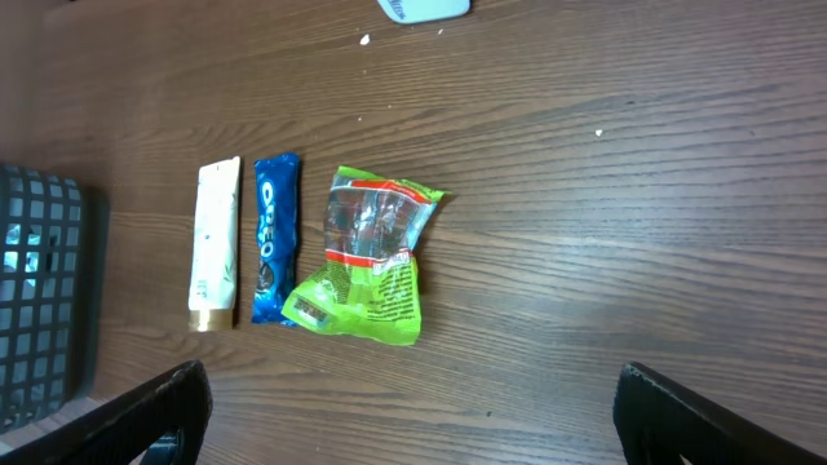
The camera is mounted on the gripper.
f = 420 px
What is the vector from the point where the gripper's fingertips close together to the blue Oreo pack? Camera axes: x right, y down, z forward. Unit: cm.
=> [-15.0, -10.3, 37.9]
